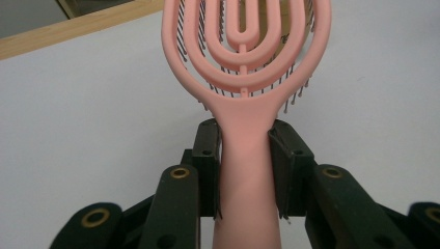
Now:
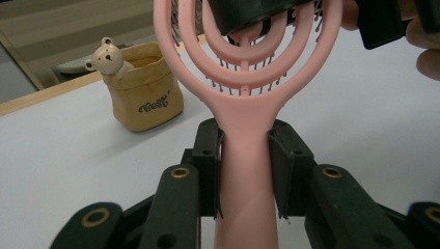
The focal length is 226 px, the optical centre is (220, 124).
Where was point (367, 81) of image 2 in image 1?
out of view
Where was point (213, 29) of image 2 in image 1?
moved
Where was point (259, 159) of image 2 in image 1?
moved
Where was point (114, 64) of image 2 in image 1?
out of view
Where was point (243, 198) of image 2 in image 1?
moved
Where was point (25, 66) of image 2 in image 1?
out of view
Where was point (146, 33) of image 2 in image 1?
out of view
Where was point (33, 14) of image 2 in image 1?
out of view
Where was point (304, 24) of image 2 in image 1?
moved
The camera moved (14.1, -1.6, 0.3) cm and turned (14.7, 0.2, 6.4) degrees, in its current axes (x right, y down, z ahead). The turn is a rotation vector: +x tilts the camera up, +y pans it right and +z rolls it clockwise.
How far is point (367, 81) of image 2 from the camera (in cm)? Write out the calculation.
In image 1: out of view, so can't triangulate
Depth ≈ 29.5 cm
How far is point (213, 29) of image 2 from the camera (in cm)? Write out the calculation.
In image 1: it moved, so can't triangulate
Depth ≈ 8.4 cm
